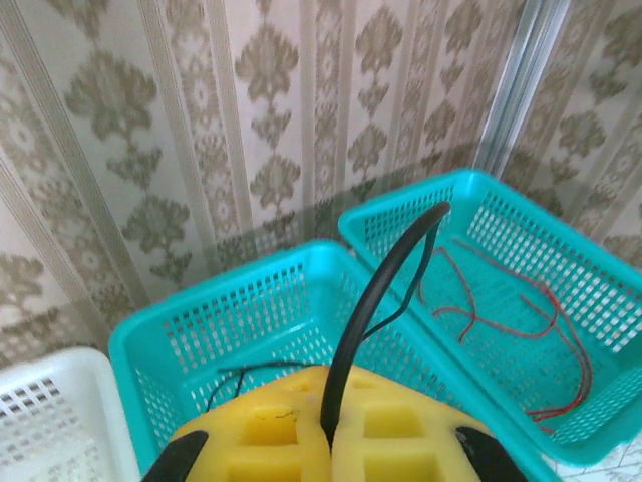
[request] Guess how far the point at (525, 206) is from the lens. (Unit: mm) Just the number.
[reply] 534
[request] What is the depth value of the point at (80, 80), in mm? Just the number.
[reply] 293
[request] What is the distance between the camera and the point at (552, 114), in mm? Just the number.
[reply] 604
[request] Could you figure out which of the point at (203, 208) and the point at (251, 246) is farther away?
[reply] point at (251, 246)
